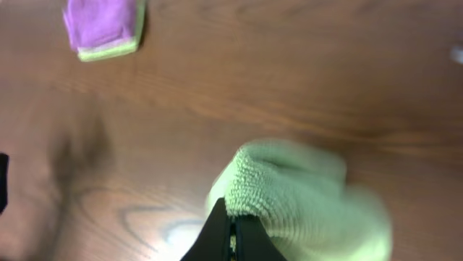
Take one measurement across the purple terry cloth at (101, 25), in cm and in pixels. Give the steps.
True size ~ 14.9 cm
Endpoints: (66, 25), (134, 25)
Size in the image = 134 - 66 = 68 px
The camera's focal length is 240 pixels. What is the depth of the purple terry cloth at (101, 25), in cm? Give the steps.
Depth = focal length * true size / size in the image = 240 * 14.9 / 68 = 52.6 cm
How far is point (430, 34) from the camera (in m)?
0.399
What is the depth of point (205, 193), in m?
0.413
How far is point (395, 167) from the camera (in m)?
0.355
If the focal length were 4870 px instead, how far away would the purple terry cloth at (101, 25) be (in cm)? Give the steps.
Depth = focal length * true size / size in the image = 4870 * 14.9 / 68 = 1067.1 cm
